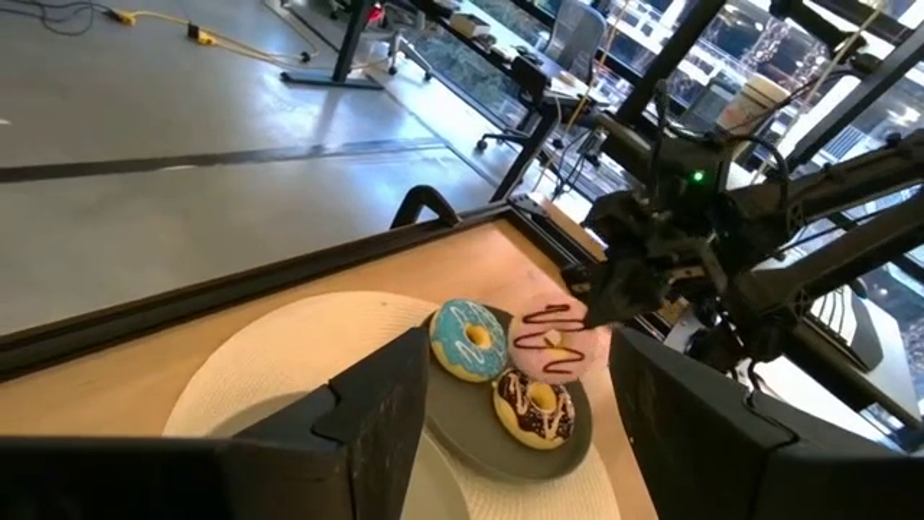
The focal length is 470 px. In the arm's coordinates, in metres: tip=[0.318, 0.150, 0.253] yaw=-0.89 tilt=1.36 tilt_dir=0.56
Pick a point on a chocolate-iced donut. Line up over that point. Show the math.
Chocolate-iced donut: at (534, 408)
Where the gripper would land: below the image
Error right in the image ~ 0.174 m
Error up in the image ~ 0.200 m
Image right, in the arm's axes = (cos(yaw), sin(yaw)) = (cos(-0.89), sin(-0.89)) = (0.629, -0.777)
Image up, in the arm's axes = (-sin(yaw), cos(yaw)) = (0.777, 0.629)
Move = error right * image right + error up * image up = 0.174 * (0.629, -0.777) + 0.200 * (0.777, 0.629) = (0.265, -0.009) m
Target = tip + move = (0.318, 0.150) + (0.265, -0.009) = (0.583, 0.141) m
Distance to move = sqrt(0.265**2 + (-0.009)**2) = 0.265 m
Lined up before moving (within 0.02 m)? 0.265 >= 0.02, so no
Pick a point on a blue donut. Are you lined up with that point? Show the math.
Blue donut: at (468, 343)
Where the gripper would land: below the image
Error right in the image ~ 0.101 m
Error up in the image ~ 0.242 m
Image right, in the arm's axes = (cos(yaw), sin(yaw)) = (cos(-0.89), sin(-0.89)) = (0.629, -0.777)
Image up, in the arm's axes = (-sin(yaw), cos(yaw)) = (0.777, 0.629)
Move = error right * image right + error up * image up = 0.101 * (0.629, -0.777) + 0.242 * (0.777, 0.629) = (0.252, 0.074) m
Target = tip + move = (0.318, 0.150) + (0.252, 0.074) = (0.570, 0.224) m
Distance to move = sqrt(0.252**2 + 0.074**2) = 0.263 m
Lined up (within 0.02 m)? 0.263 >= 0.02, so no
